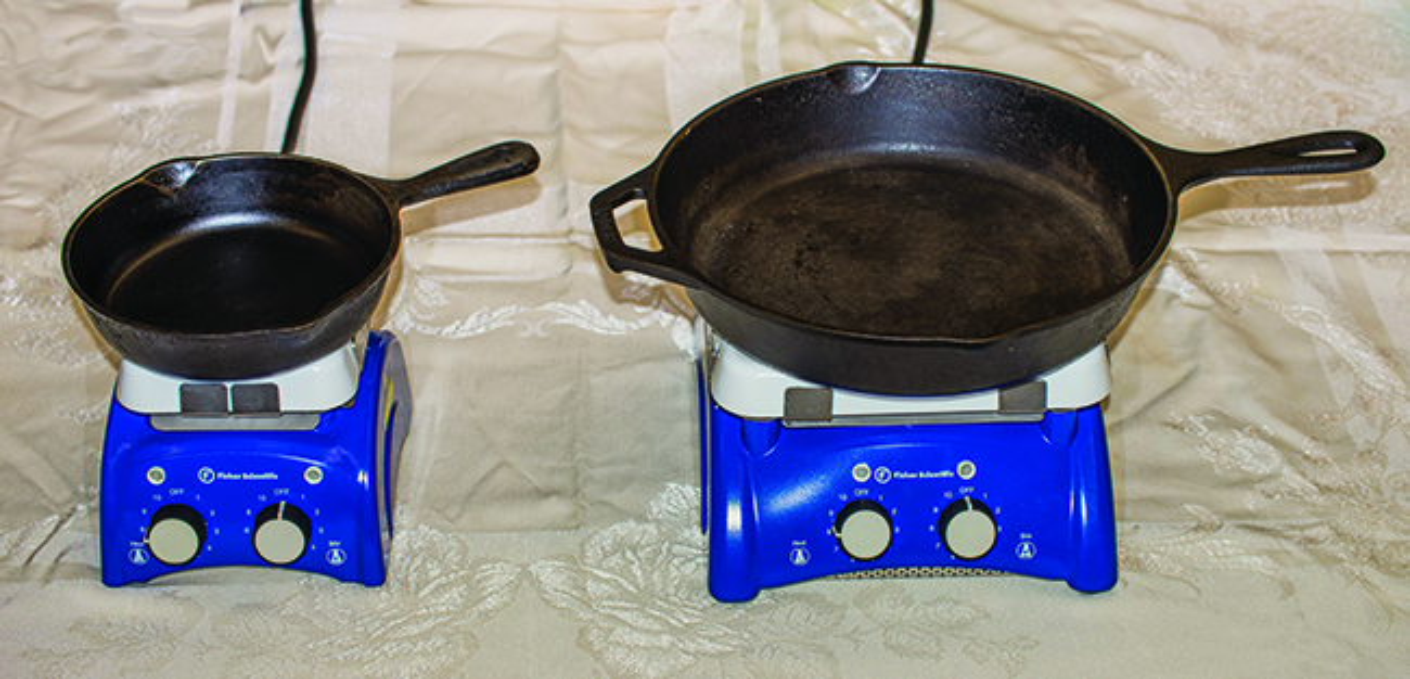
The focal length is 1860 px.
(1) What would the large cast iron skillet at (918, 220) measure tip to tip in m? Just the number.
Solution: 0.405
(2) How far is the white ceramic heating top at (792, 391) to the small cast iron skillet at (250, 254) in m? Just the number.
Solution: 0.293
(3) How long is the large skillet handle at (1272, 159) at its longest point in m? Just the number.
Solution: 0.109
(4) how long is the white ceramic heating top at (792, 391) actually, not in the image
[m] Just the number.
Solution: 0.195
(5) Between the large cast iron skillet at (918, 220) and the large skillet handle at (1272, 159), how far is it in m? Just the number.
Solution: 0.179
